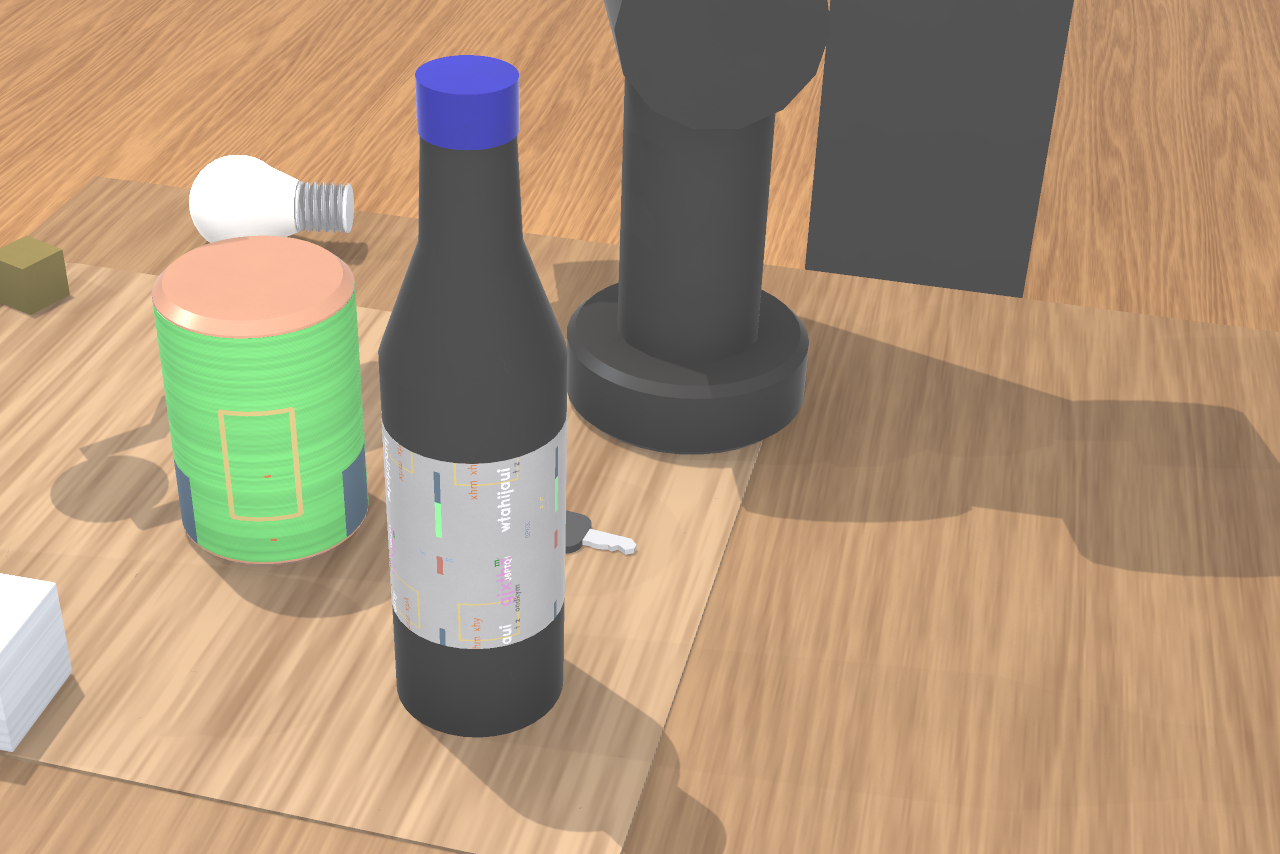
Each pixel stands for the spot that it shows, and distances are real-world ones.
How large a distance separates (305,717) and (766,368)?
0.835 ft

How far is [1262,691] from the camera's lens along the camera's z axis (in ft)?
2.132

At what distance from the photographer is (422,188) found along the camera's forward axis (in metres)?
0.525

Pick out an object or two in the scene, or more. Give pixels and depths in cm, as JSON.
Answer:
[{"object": "bulb", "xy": [264, 201], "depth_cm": 88.1}, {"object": "can", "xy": [263, 397], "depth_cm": 64.4}]

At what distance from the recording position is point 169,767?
23.50 inches

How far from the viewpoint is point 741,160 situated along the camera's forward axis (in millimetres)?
715

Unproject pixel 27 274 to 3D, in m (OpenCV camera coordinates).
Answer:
(-0.289, -0.072, 0.836)

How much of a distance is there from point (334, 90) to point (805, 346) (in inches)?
95.03

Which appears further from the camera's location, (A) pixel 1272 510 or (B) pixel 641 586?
(A) pixel 1272 510

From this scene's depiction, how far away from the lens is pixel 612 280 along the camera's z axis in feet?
2.941

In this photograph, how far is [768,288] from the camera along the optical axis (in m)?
0.895

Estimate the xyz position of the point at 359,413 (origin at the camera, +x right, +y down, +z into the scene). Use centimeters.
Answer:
(-10.9, -0.5, 68.6)

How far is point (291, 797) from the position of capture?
1.927ft

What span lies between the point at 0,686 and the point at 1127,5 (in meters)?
3.325

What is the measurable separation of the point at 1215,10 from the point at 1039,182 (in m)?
1.913

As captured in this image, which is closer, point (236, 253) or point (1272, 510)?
point (236, 253)

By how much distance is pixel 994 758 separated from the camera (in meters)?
0.616
